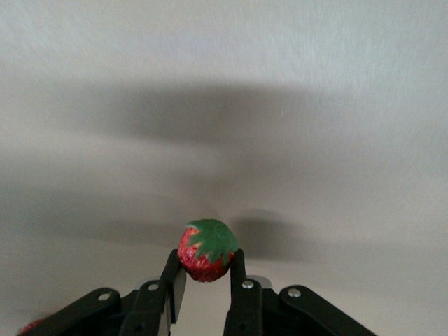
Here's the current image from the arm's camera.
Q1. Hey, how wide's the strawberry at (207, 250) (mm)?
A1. 29 millimetres

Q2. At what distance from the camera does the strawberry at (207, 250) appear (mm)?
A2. 140 millimetres

